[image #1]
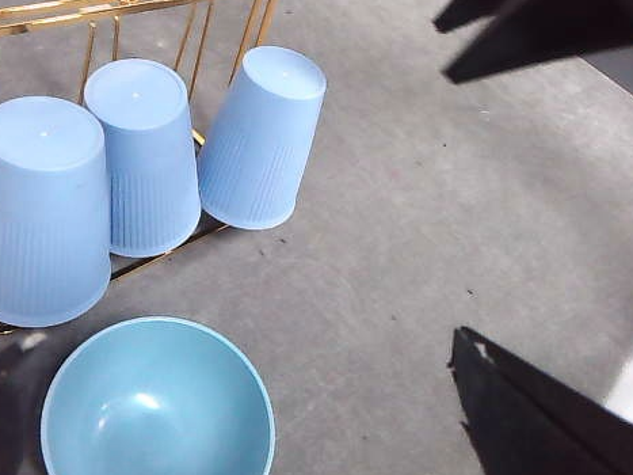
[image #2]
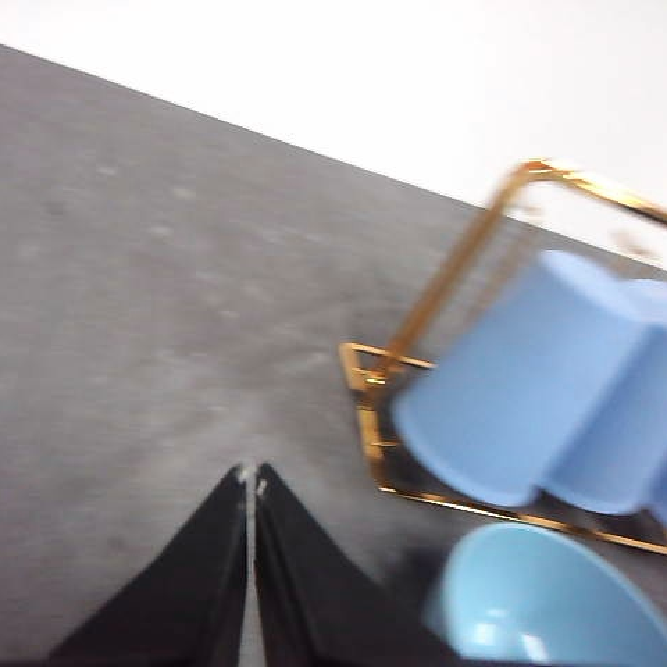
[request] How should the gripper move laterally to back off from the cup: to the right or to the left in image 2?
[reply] left
